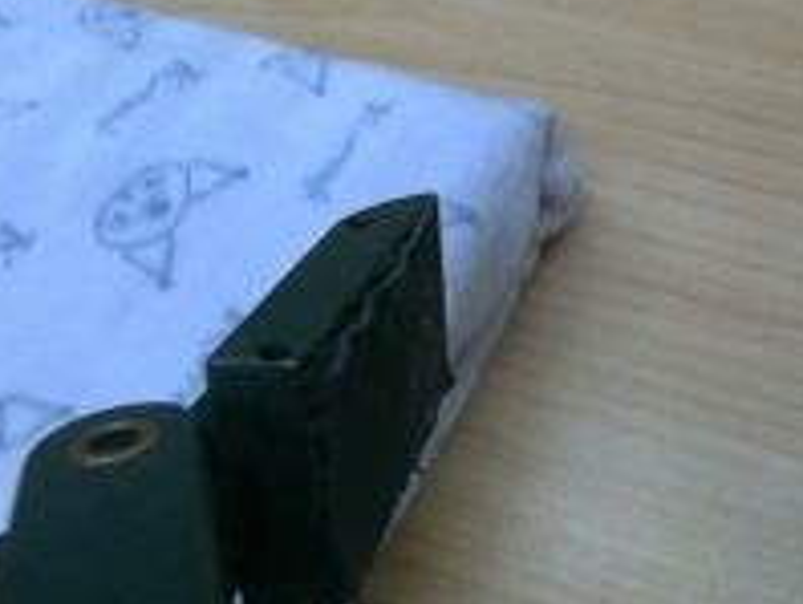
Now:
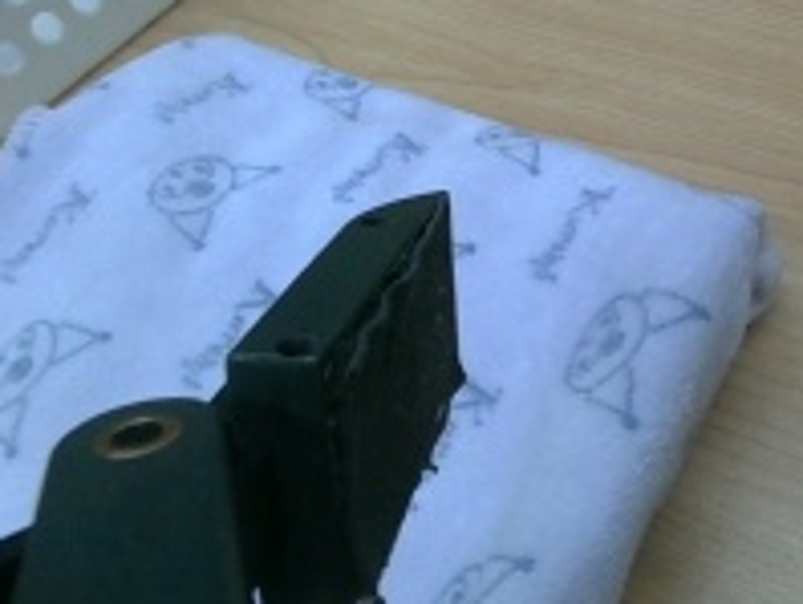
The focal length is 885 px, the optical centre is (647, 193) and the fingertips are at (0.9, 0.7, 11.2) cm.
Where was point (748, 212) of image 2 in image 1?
[532, 115]
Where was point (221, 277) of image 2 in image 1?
out of view
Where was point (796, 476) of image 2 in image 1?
[598, 389]
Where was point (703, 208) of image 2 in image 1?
[484, 113]
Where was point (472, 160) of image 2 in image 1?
[254, 83]
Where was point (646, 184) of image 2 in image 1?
[430, 94]
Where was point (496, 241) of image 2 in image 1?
[271, 164]
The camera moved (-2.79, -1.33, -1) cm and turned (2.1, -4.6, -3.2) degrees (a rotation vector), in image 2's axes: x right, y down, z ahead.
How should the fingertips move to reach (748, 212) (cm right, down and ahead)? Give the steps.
In image 1: (532, 115)
Lens distortion: small
Corrected for the turn = (532, 115) rotated by (-2.1, 4.6, 3.2) degrees = (607, 144)
Disparity in x = 607 − 748 = -141 px
Pixels from centre = 607 − 647 = -40 px
Depth = (focal length × move right − pixels from centre × move ahead) / disparity = (885 × (-2.79) − (-40) × (-1)) / (-141) = (-2469.15 − 40) / (-141) = -2509.15 / (-141) = 17.8 cm
Right of the camera = (x − centre x) × depth / focal length = (748 − 647) × 17.8 / 885 = 2.0 cm
Down from the camera = (y − centre y) × depth / focal length = (212 − 193) × 17.8 / 885 = 0.4 cm
From the fingertips = (right, down, depth) − fingertips = (2.0, 0.4, 17.8) − (0.9, 0.7, 11.2) = (1.1, -0.3, 6.6) cm
Between the fingers? no
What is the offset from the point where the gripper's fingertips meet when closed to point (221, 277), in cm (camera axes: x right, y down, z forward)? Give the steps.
In image 1: out of view, so can't triangulate
Depth ≈ 19.1 cm
Right of the camera = (x − centre x) × depth / focal length = (221 − 647) × 19.1 / 885 = -9.2 cm
Down from the camera = (y − centre y) × depth / focal length = (277 − 193) × 19.1 / 885 = 1.8 cm
From the fingertips = (right, down, depth) − fingertips = (-9.2, 1.8, 19.1) − (0.9, 0.7, 11.2) = (-10.1, 1.1, 7.9) cm
Between the fingers? no
